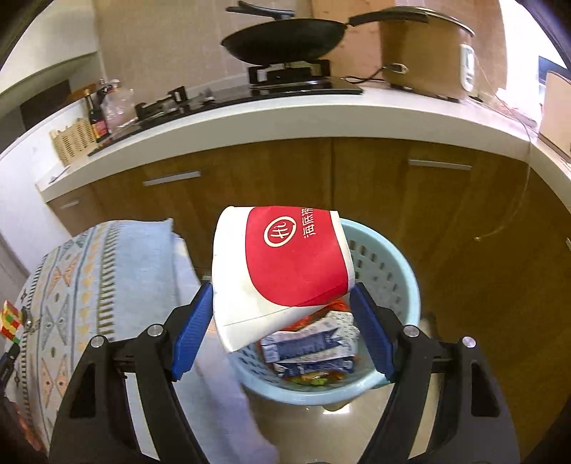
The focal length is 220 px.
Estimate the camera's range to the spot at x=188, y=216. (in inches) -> About 17.8 in.
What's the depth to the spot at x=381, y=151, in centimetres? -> That's 31.1 cm.
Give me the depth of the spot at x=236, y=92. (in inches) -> The depth is 17.7 in.
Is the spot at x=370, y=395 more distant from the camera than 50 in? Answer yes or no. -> no
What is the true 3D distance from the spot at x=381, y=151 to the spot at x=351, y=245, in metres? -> My estimate is 0.162 m.
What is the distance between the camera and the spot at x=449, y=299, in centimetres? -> I'd say 61.9 cm.
